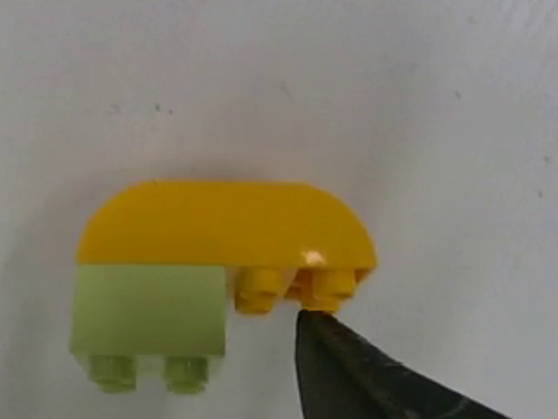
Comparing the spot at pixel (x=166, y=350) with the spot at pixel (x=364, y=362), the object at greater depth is the spot at pixel (x=166, y=350).
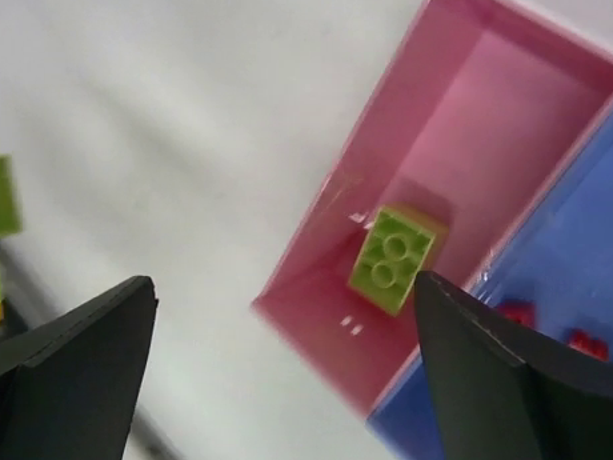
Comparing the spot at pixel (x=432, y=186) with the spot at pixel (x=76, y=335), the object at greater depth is the spot at pixel (x=432, y=186).
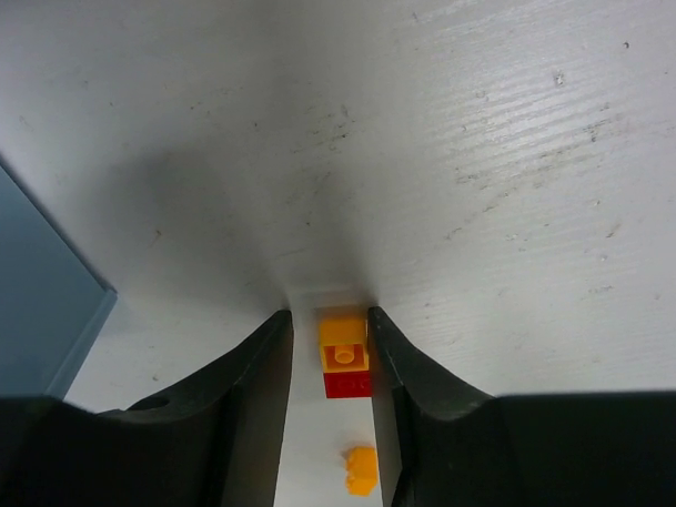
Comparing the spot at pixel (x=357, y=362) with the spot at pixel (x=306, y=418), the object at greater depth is the spot at pixel (x=306, y=418).
